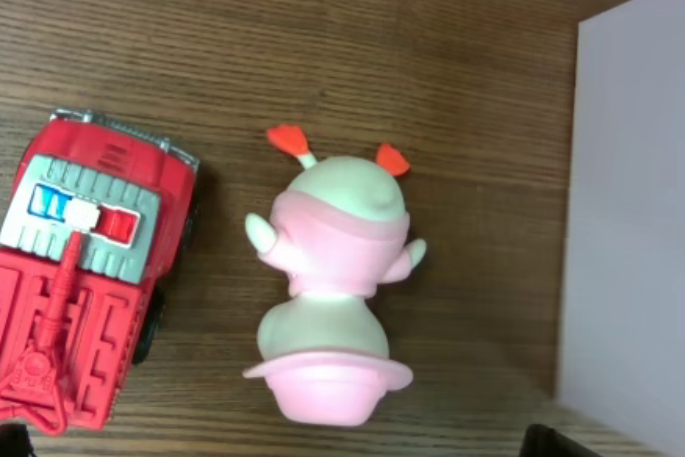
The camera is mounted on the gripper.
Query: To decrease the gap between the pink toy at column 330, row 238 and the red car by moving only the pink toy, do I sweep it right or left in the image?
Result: left
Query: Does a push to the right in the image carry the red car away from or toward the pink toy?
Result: toward
